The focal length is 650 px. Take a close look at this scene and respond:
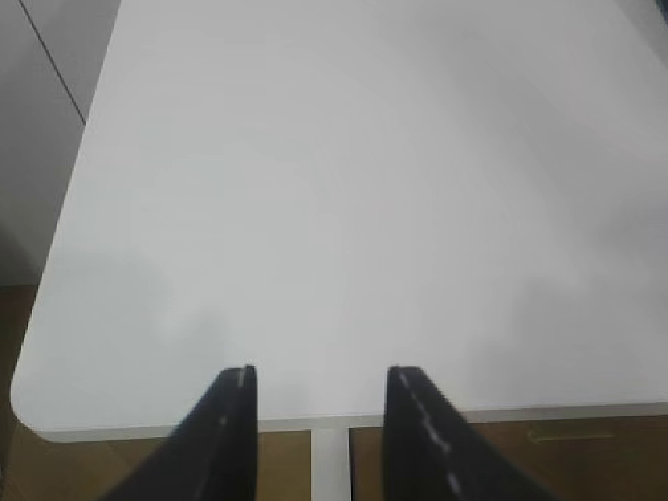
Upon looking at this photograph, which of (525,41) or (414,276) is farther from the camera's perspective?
(525,41)

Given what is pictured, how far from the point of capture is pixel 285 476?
0.994 m

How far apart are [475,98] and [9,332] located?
1.042 m

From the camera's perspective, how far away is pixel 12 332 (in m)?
1.195

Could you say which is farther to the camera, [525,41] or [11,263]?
[11,263]

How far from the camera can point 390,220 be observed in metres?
0.410

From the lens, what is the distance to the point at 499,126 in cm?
44.9

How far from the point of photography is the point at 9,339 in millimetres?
1186

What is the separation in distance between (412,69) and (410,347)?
0.232 metres

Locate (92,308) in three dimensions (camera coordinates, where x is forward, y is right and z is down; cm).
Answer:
(38.9, -14.6, 3.5)

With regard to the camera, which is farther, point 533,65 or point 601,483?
point 601,483

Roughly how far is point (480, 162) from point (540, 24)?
6.02 inches

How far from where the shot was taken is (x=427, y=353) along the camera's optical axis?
0.356m

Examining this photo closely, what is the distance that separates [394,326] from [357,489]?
0.605 metres

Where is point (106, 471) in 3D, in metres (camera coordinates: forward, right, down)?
(1.020, -0.356, 0.346)

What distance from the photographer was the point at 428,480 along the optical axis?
0.086m

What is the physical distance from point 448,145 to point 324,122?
0.295ft

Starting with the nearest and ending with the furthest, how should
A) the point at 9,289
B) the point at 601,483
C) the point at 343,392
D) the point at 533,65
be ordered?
the point at 343,392
the point at 533,65
the point at 601,483
the point at 9,289

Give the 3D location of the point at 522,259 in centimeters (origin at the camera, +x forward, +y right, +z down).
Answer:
(38.5, 11.0, 0.5)

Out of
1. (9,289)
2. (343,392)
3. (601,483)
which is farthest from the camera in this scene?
(9,289)

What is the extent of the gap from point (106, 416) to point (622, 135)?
360mm

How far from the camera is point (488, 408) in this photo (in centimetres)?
33.8

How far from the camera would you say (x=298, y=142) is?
45.6cm
